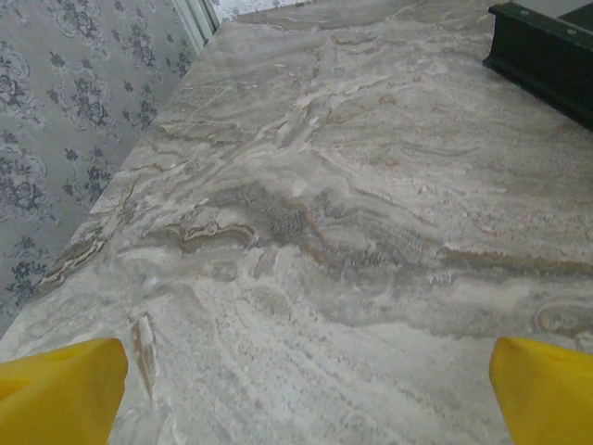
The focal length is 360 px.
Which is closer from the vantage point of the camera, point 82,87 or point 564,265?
point 564,265

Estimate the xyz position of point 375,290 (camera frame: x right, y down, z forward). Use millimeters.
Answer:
(39, 35, 191)

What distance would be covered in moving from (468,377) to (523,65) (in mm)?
222

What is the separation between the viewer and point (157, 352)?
0.201 meters

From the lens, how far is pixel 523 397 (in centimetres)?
8.1

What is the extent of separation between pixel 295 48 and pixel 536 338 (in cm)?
35.1

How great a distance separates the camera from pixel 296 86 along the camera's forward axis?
33.9 cm

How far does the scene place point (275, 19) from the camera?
457 mm

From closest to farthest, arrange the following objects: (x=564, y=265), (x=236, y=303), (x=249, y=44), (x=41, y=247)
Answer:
(x=564, y=265) < (x=236, y=303) < (x=41, y=247) < (x=249, y=44)

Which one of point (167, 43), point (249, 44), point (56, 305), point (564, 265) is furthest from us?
point (167, 43)

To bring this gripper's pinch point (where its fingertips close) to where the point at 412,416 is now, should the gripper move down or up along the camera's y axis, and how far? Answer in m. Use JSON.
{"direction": "down", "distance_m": 0.046}

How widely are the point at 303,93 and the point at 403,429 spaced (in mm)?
274

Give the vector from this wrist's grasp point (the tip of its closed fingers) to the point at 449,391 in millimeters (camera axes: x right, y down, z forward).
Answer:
(62, 36, 60)

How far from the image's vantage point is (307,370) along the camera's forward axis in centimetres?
17.4

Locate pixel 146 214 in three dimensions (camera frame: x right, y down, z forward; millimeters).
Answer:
(-119, -7, 279)

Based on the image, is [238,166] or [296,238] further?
[238,166]

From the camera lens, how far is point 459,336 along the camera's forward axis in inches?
6.53

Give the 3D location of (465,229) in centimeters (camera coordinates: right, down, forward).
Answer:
(9.1, 0.3, 19.9)

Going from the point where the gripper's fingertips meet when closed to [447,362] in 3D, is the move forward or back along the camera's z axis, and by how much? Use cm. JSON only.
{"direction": "forward", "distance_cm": 6.7}

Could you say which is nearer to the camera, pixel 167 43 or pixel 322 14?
pixel 322 14

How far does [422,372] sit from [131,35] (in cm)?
46.0

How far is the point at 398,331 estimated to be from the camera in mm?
174

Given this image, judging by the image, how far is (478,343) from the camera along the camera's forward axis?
0.162m

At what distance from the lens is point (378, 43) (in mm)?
351

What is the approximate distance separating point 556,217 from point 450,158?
0.232 ft

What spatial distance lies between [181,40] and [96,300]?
0.411 m

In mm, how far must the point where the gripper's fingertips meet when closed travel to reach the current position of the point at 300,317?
100
